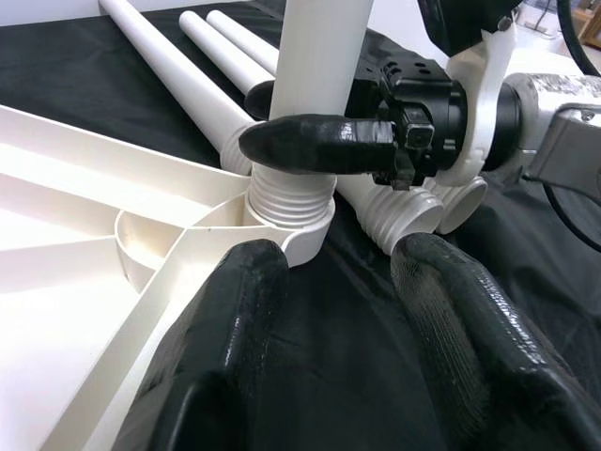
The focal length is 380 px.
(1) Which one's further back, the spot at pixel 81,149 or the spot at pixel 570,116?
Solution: The spot at pixel 81,149 is the farther one.
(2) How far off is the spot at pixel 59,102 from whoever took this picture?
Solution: Maybe 34.4 centimeters.
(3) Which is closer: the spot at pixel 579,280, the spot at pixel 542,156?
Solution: The spot at pixel 542,156 sits closer.
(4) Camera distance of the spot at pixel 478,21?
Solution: 16.3 centimeters, roughly.
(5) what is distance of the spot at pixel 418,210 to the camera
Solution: The spot at pixel 418,210 sits about 24.2 centimeters away.
